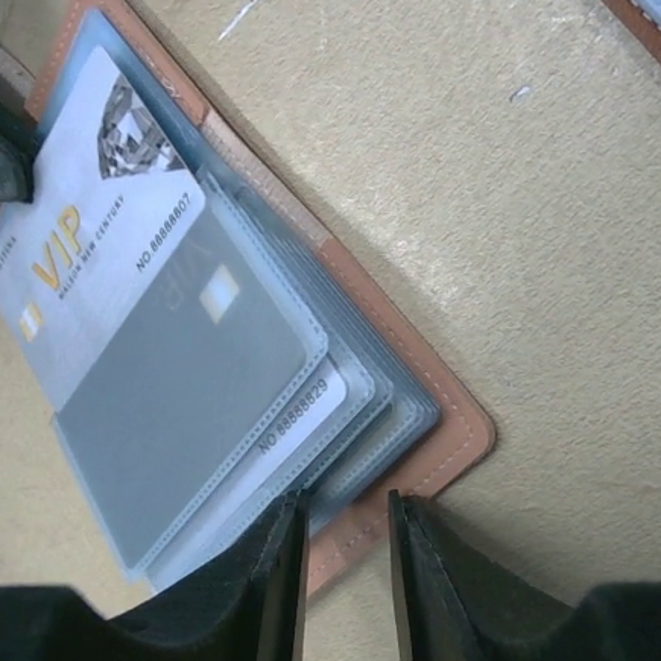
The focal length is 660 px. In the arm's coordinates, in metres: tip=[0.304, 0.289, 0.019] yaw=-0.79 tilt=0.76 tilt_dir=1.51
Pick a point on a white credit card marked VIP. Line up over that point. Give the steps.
White credit card marked VIP: pixel (82, 245)
Spot straight below the gripper: (353, 481)
Offset right in the image ≈ -0.082 m
Offset up in the image ≈ 0.048 m
Image right, in the arm's axes = (cos(yaw), sin(yaw)) = (cos(-0.79), sin(-0.79)) = (0.704, -0.710)
Image up, in the arm's axes = (-sin(yaw), cos(yaw)) = (0.710, 0.704)
Move = offset right · image right + offset up · image up = -0.082 · (0.704, -0.710) + 0.048 · (0.710, 0.704) = (-0.024, 0.092) m
New position = tip + move = (0.304, 0.289) + (-0.024, 0.092) = (0.280, 0.381) m
Distance to move = √((-0.024)² + 0.092²) = 0.095 m
Lined up before moving (within 0.02 m)? 0.095 ≥ 0.02, so no
